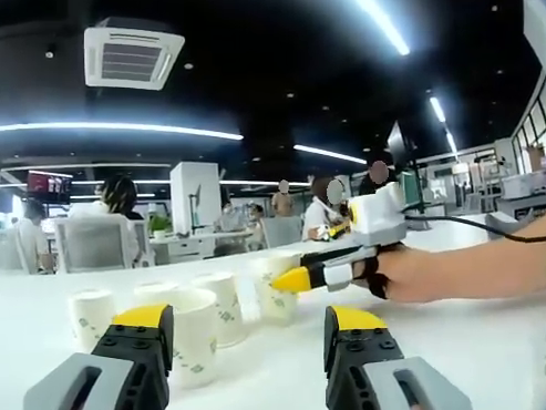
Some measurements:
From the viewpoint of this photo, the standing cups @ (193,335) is 15.3 cm away.
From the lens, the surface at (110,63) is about 154.8 cm away.
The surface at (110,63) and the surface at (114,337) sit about 253.3 cm from each other.
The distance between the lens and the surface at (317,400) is 13.5 cm.
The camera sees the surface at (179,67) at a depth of 218.0 cm.
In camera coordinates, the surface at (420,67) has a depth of 231.8 cm.
